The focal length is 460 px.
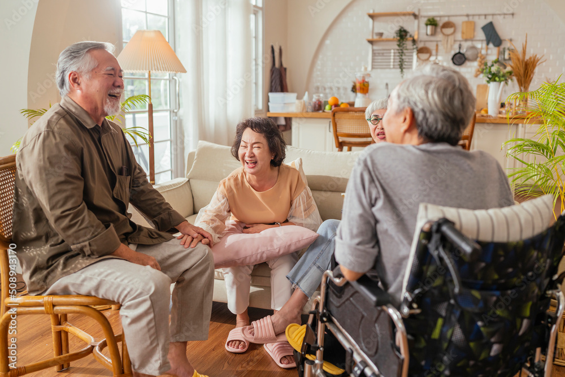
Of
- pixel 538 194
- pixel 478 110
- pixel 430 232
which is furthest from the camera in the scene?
pixel 478 110

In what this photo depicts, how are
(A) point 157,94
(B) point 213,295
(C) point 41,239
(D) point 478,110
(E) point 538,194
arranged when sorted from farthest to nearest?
(D) point 478,110 → (A) point 157,94 → (E) point 538,194 → (B) point 213,295 → (C) point 41,239

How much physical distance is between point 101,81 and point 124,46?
216 centimetres

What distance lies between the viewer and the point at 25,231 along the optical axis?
5.19 ft

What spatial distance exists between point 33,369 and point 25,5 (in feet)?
7.02

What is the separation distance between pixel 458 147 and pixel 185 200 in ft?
6.72

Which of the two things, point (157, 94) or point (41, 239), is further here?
point (157, 94)

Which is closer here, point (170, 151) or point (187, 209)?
point (187, 209)

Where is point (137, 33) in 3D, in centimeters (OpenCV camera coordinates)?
(-94, -100, 296)

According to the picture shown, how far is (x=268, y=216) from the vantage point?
2229mm

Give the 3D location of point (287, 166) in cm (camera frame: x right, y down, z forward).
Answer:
(3, -11, 234)

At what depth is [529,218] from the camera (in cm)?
104

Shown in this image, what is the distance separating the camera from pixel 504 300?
3.41 ft

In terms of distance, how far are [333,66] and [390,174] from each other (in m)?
5.90

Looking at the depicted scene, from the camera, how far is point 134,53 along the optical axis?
290 cm

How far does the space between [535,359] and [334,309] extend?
0.54 m

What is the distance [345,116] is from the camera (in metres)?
4.30

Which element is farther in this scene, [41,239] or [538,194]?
[538,194]

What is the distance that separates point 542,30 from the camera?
19.5 ft

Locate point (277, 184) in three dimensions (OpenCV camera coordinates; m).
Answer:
(-0.02, -0.02, 2.25)

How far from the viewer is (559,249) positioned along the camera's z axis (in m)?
1.16

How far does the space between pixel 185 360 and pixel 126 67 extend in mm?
1897

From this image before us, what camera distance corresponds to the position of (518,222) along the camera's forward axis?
1.02 m
